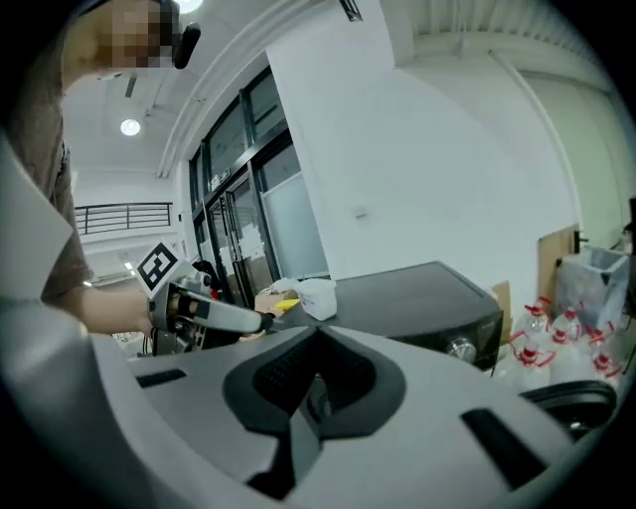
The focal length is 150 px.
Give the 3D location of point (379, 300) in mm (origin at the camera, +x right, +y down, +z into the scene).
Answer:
(170, 136, 387)

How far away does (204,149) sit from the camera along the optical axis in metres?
2.706

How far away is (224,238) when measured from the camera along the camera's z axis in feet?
8.507

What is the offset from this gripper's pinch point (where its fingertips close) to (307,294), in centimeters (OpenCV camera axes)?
(-2.0, 6.0, 27.9)

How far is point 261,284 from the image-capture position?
7.452ft

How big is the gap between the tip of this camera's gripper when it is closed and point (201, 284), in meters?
0.184

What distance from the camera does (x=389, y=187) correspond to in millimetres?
952

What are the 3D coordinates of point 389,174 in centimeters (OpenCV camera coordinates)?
(50.3, -54.8, 93.3)

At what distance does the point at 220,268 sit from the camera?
9.173ft

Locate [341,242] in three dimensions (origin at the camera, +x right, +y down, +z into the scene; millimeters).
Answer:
(190, -79, 1197)

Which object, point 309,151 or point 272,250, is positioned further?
point 272,250

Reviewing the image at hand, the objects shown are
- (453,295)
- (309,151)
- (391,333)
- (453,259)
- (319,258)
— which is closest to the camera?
(391,333)

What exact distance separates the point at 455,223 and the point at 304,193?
57.33 inches

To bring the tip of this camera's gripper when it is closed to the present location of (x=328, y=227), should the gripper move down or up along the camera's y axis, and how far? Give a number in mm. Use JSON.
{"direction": "up", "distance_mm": 255}

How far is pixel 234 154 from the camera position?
227.9 centimetres

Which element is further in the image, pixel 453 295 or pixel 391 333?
pixel 453 295

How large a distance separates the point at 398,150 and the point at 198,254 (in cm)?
437.7

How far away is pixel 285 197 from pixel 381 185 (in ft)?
3.946

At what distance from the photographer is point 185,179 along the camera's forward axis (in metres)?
2.977

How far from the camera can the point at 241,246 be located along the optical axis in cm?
236.1

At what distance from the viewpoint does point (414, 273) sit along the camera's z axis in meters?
0.512

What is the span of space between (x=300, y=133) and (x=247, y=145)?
1417 millimetres

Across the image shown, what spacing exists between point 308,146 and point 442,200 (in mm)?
1153

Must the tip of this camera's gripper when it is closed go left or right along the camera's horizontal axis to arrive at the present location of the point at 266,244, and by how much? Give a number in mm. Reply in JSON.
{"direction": "left", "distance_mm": 694}

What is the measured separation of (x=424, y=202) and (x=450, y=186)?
0.215 metres

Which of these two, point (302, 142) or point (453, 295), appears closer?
point (453, 295)

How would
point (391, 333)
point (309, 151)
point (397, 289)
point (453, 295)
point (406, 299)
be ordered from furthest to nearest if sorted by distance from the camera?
point (309, 151), point (397, 289), point (406, 299), point (453, 295), point (391, 333)
